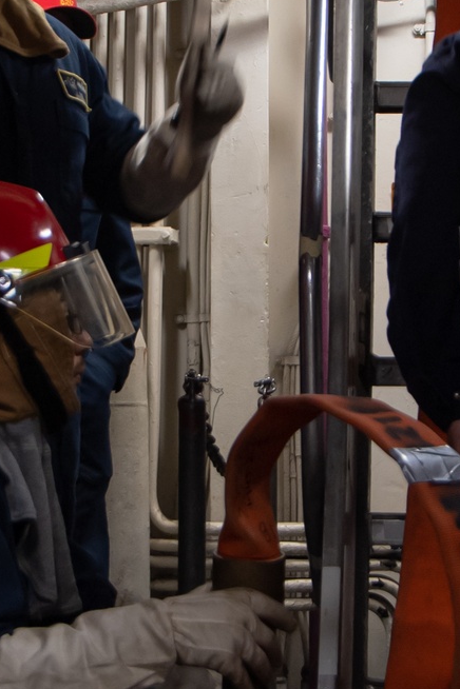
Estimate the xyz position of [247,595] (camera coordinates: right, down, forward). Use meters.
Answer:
(0.02, 0.34, 1.68)

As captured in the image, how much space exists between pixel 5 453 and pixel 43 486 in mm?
115

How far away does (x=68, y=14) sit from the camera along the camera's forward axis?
10.3 feet

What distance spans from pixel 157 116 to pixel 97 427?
1.51 metres

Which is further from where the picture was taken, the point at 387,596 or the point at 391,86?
the point at 387,596

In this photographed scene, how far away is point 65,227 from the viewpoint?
2571 mm

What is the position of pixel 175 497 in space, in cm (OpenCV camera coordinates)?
(-21, 57, 459)

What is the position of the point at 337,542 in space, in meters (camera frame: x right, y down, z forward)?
(0.17, 0.31, 1.91)

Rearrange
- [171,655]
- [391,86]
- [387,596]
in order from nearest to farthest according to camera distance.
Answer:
1. [171,655]
2. [391,86]
3. [387,596]

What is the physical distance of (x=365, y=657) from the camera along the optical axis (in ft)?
7.41

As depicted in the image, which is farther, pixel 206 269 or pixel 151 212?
pixel 206 269

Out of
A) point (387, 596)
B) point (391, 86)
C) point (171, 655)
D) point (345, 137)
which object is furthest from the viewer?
point (387, 596)

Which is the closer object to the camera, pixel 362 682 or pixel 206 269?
pixel 362 682

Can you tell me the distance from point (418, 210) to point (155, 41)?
88.5 inches

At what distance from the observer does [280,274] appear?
4.70m

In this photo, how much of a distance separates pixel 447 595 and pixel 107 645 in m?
0.49

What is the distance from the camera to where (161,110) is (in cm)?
425

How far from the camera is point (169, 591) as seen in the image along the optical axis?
431 centimetres

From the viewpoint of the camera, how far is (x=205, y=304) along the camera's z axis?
4.46 meters

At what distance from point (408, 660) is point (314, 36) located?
4.04 feet

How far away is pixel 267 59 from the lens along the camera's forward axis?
4470 millimetres

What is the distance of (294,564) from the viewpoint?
4319mm

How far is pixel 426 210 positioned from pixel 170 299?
7.81 ft
